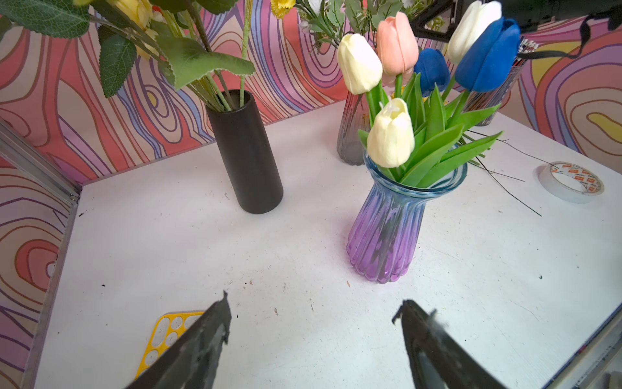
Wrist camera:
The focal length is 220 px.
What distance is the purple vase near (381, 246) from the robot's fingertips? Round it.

22 cm.

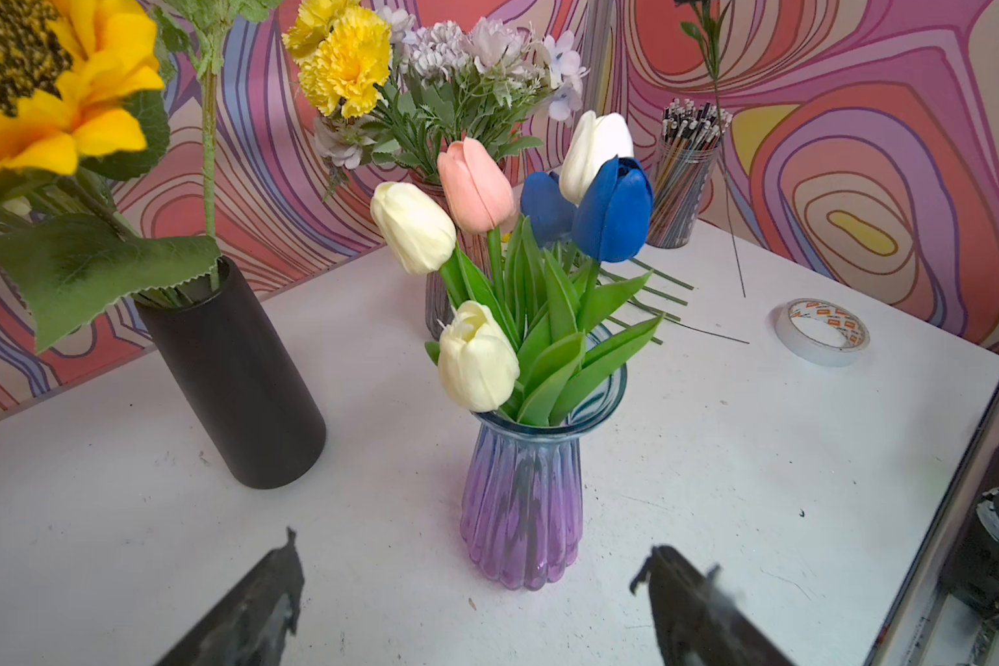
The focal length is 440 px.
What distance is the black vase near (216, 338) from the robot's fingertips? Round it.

30 cm.

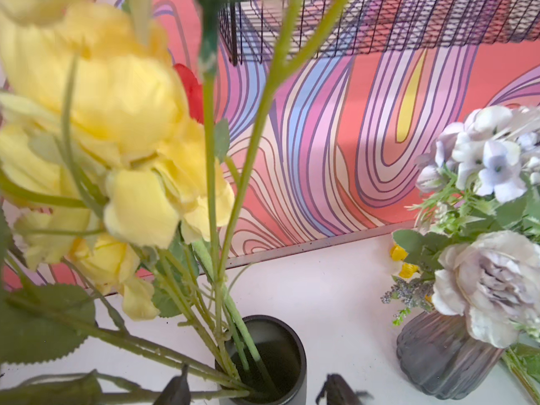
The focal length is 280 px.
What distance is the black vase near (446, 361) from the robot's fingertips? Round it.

35 cm.

